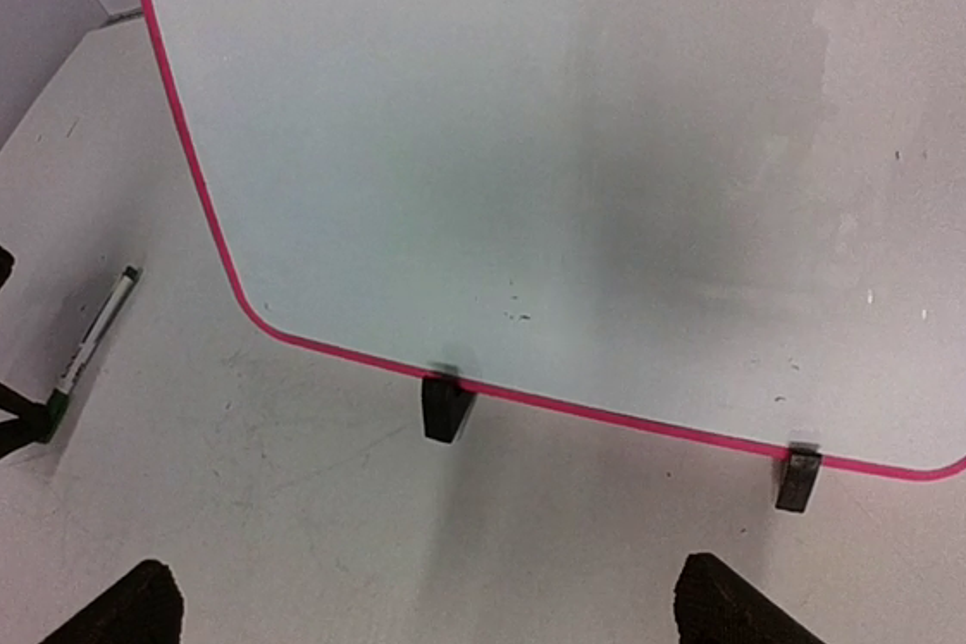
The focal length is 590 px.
gripper to the marker at (88, 336): go left or go right?
left

I need the approach-axis distance from the fingertips to the marker at (88, 336). (in mm) Roughly is fine. Digits only.
258

